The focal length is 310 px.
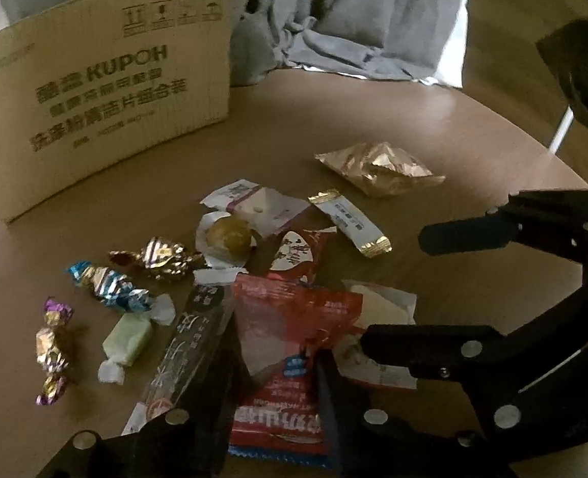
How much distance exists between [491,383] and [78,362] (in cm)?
16.9

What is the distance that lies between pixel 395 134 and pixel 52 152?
32.2 centimetres

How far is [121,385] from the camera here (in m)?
0.114

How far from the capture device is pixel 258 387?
0.341ft

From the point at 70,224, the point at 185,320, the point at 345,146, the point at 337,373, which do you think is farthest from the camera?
the point at 345,146

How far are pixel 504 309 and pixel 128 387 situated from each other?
22.4cm

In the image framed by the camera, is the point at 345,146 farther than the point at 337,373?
Yes

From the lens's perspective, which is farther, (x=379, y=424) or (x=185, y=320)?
(x=185, y=320)

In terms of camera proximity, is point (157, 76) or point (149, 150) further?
point (149, 150)

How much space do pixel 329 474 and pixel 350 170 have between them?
0.187m

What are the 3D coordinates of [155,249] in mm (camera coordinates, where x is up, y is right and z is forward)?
(-4, -71, 150)

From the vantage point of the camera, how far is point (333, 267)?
176 mm

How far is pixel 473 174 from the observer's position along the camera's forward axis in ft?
0.942

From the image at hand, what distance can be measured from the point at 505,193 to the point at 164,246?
32.0 centimetres

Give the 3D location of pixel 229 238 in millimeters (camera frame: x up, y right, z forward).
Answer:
(1, -33, 160)

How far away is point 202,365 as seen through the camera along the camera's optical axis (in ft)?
0.373

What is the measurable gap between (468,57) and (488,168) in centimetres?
35.9

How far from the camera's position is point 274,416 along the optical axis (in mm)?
100

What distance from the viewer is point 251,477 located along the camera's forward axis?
96 millimetres

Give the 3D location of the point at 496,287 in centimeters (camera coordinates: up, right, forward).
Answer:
(-2.9, 14.1, 18.3)

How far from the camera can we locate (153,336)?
133mm

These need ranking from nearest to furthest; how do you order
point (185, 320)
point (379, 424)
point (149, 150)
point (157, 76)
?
point (379, 424) → point (185, 320) → point (157, 76) → point (149, 150)

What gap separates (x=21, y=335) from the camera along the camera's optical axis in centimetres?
12.0
